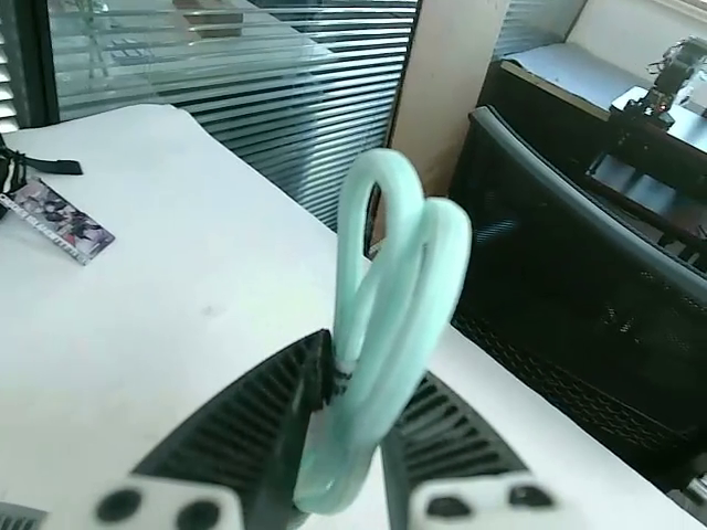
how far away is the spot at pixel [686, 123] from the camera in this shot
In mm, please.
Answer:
I'd estimate 1119 millimeters.
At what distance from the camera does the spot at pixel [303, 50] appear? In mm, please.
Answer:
About 935 millimeters.
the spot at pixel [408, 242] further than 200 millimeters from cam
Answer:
no
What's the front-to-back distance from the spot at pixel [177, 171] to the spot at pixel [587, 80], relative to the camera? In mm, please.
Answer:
The spot at pixel [587, 80] is farther by 728 millimeters.
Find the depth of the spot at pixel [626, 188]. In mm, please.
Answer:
Around 1145 millimeters.
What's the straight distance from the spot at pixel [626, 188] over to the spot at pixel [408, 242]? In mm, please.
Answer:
Around 1212 millimeters.
